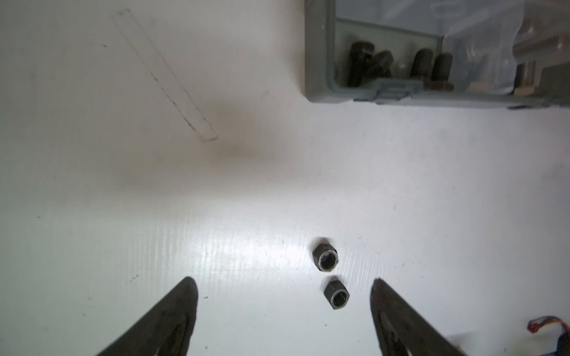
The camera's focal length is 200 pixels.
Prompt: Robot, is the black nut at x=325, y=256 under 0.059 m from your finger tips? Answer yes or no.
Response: No.

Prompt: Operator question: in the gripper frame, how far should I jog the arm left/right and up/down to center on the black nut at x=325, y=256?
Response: Right: 0.038 m, down: 0.056 m.

